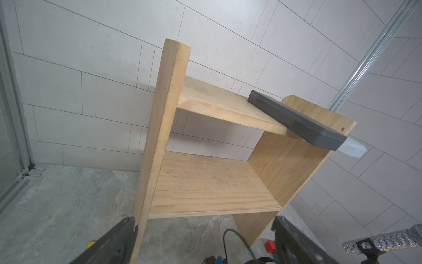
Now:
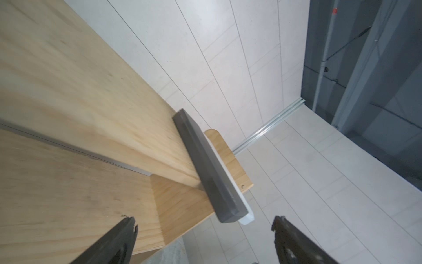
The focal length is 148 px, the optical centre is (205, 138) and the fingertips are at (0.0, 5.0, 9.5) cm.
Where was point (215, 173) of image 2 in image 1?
[297, 115]
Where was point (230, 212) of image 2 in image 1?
[320, 134]
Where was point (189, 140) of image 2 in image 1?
[266, 106]
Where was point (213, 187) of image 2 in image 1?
[298, 125]
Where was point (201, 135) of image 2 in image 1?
[276, 101]
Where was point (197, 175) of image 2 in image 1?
[281, 124]
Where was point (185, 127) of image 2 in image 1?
[260, 100]
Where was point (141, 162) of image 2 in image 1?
[241, 119]
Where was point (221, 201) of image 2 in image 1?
[309, 131]
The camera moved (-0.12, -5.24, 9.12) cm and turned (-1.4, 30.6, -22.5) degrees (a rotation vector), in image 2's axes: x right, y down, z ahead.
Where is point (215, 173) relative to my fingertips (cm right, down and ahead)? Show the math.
Match in image 1: (297, 115)
Lens distortion: small, but non-square pixels can throw off triangulation
Depth by eye ≈ 20.4 cm
Right of the camera ≈ 1.5 cm
Down from the camera ≈ 4.4 cm
Offset = (right, down, depth) − fingertips = (1.5, 4.4, 20.4) − (0.0, 5.0, 9.5) = (1.5, -0.6, 10.9) cm
If I closed now, would that point be between the fingertips? no
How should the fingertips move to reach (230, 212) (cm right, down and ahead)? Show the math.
Match in image 1: (320, 134)
Lens distortion: small, but non-square pixels can throw off triangulation
Depth by eye ≈ 17.8 cm
Right of the camera ≈ 3.0 cm
Down from the camera ≈ 8.3 cm
Offset = (right, down, depth) − fingertips = (3.0, 8.3, 17.8) − (0.0, 5.0, 9.5) = (3.0, 3.3, 8.3) cm
If I closed now, would that point be between the fingertips? no
